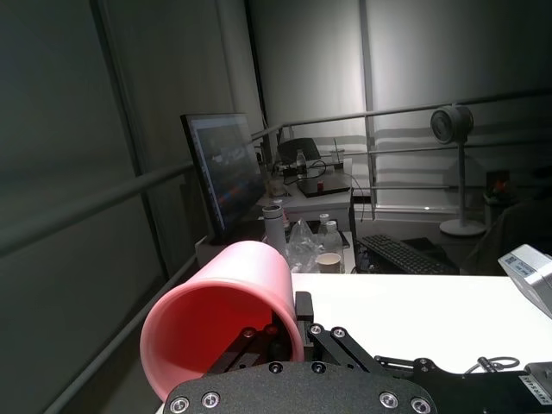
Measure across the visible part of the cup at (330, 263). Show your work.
True size ≈ 6.8 cm
Endpoints: (316, 263), (340, 263)
Size in the image = 340 − 316 = 24 px
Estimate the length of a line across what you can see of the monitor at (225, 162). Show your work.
True size ≈ 34.7 cm
Endpoints: (212, 115), (241, 217)
Size in the image = √((241 − 212)² + (217 − 115)²) = 106 px
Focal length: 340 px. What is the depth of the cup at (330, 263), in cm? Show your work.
Distance = focal length × true size / size in the image = 340 × 6.8 / 24 = 96.3 cm
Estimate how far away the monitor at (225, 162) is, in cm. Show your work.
Distance = focal length × true size / size in the image = 340 × 34.7 / 106 = 111.3 cm
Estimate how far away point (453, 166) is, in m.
2.77
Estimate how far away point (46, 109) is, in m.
0.89
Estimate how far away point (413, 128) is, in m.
2.79
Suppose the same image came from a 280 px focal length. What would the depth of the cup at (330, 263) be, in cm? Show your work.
Distance = focal length × true size / size in the image = 280 × 6.8 / 24 = 79.3 cm
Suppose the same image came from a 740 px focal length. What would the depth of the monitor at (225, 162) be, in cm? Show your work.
Distance = focal length × true size / size in the image = 740 × 34.7 / 106 = 242.2 cm
